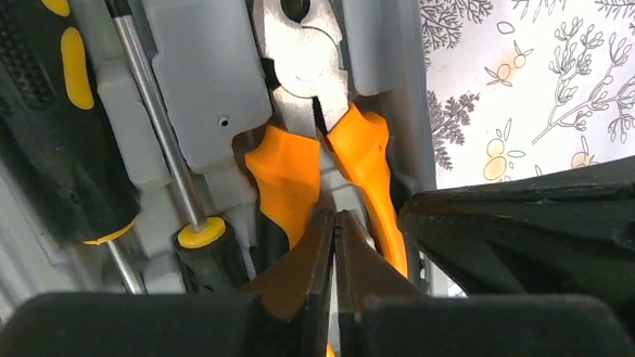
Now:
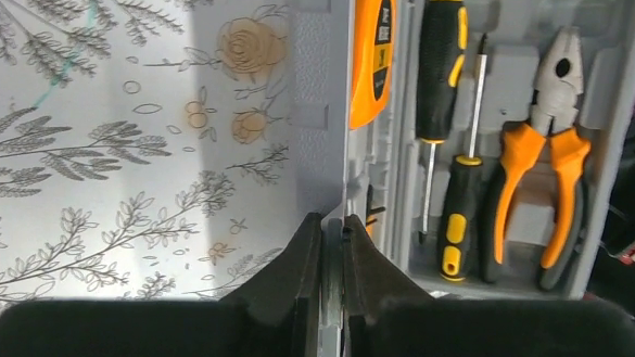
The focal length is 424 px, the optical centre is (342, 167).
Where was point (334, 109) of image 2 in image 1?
out of view
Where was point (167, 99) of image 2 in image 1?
out of view
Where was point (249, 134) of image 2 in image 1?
out of view
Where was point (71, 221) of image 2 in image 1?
out of view
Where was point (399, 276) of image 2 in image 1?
on the gripper
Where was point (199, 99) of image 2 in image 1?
out of view
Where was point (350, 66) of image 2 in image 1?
out of view
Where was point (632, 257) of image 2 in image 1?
out of view
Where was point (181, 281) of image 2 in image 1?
out of view
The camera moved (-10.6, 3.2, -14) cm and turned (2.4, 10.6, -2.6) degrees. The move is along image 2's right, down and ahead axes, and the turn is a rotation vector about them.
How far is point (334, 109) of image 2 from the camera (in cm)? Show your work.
Match in image 1: out of view, so can't triangulate
Estimated depth ≈ 13.1 cm
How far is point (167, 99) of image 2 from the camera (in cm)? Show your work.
Match in image 1: out of view, so can't triangulate
Estimated depth ≈ 19.1 cm
